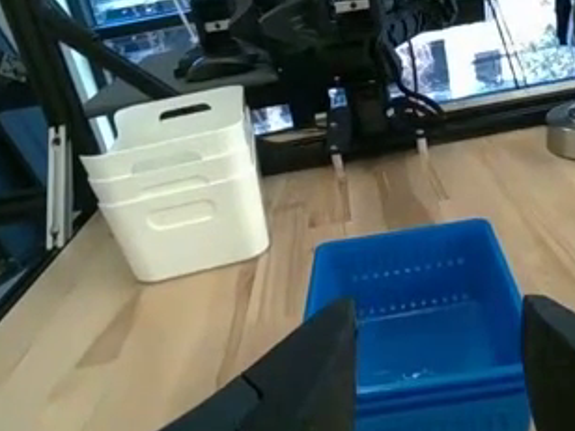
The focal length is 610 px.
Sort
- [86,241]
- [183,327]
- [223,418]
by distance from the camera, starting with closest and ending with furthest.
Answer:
[223,418]
[183,327]
[86,241]

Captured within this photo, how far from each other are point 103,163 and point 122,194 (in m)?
0.031

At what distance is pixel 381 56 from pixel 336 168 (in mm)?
145

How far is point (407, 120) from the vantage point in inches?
30.35

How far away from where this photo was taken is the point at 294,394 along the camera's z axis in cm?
6.9

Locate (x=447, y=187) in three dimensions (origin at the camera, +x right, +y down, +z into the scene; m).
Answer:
(0.171, -0.030, 0.626)

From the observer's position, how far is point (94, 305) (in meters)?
0.564

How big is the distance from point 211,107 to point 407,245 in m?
0.374

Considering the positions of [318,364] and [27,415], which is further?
[27,415]

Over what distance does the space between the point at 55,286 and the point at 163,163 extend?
19.3cm

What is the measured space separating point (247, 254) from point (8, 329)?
0.212 m

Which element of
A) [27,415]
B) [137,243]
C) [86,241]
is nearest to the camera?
[27,415]

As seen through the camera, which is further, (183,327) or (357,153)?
(357,153)

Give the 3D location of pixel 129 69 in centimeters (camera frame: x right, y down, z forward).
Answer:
(-18.3, -17.3, 75.5)

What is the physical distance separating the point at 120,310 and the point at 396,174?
33.4 centimetres

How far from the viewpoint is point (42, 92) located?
71.5cm

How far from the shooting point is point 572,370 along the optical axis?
77 mm

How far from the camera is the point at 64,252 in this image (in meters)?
0.705

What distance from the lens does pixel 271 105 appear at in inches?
35.95

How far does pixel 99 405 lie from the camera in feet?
1.389

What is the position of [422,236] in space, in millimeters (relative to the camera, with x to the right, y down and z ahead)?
(89, 13, 388)

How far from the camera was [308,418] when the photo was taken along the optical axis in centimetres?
6.5

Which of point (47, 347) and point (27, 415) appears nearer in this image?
point (27, 415)
